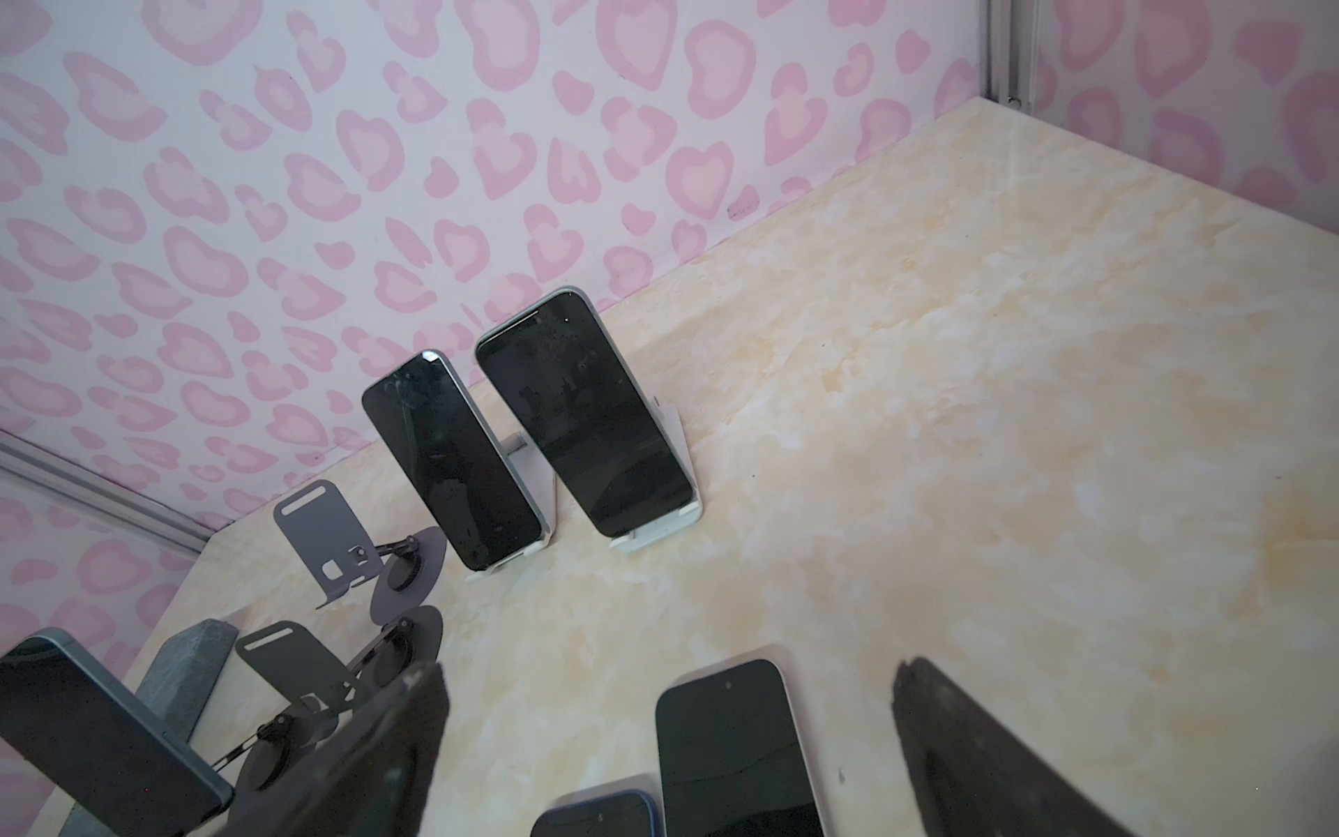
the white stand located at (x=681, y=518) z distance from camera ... 30.6 cm.
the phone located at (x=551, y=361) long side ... 14.4 cm.
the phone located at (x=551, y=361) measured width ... 6.9 cm.
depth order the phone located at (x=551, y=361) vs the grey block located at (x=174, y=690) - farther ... The grey block.
